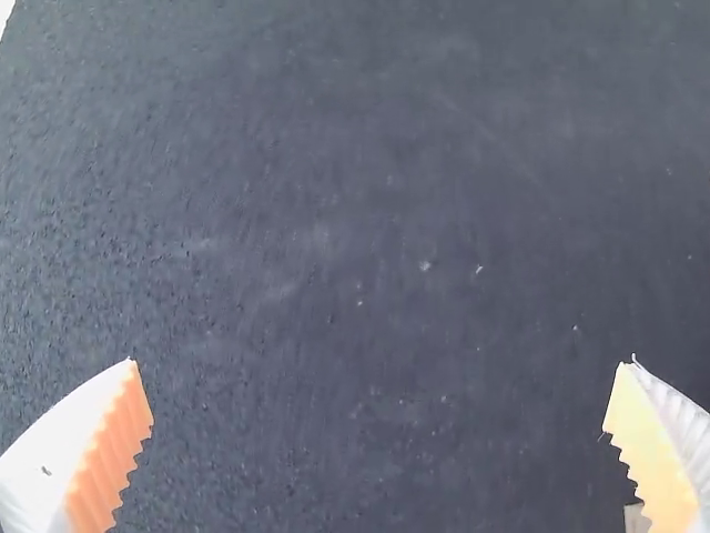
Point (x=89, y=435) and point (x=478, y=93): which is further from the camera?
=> point (x=478, y=93)
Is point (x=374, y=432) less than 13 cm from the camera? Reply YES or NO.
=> NO
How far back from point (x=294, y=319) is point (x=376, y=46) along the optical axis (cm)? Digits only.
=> 5.1
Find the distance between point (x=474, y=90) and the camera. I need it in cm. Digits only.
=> 33.0
